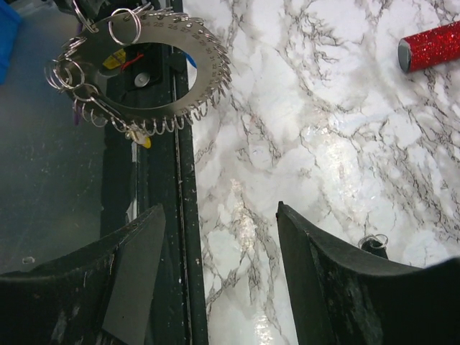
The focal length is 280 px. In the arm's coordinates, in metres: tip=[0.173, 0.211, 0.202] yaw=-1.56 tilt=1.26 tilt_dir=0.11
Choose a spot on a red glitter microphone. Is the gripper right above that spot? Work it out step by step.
Red glitter microphone: pixel (425, 49)
Going straight down, the gripper lands at: (277, 250)
Gap right in the picture ≈ 0.182 m
Gap up in the picture ≈ 0.199 m
Picture right, in the arm's axes = (cos(yaw), sin(yaw)) = (cos(-1.56), sin(-1.56)) = (0.011, -1.000)
Picture up, in the arm's axes = (-sin(yaw), cos(yaw)) = (1.000, 0.011)
Move = gap right × picture right + gap up × picture up = 0.182 × (0.011, -1.000) + 0.199 × (1.000, 0.011) = (0.201, -0.180) m
Goal = tip + move = (0.173, 0.211) + (0.201, -0.180) = (0.374, 0.031) m
Length of the move = √(0.201² + (-0.180)²) = 0.270 m
Lined up (within 0.02 m)? 0.270 ≥ 0.02, so no
